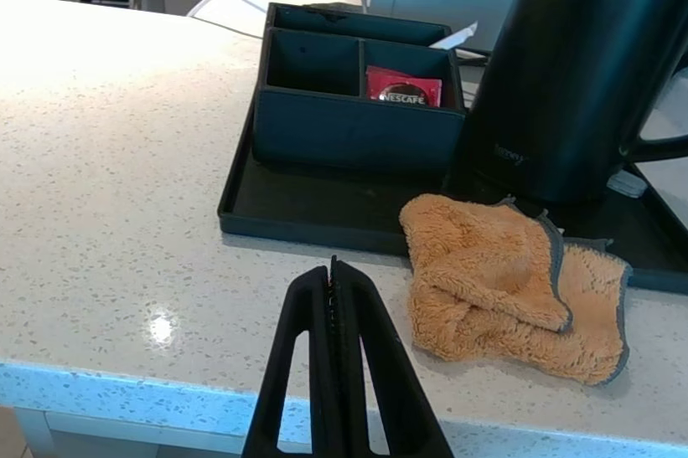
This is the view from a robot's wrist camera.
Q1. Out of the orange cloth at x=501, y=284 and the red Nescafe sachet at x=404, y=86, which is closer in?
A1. orange cloth

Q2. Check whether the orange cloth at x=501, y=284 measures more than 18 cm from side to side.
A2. No

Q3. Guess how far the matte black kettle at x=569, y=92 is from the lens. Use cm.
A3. 37.2

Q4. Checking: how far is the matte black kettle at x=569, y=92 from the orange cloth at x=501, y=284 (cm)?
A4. 18.7

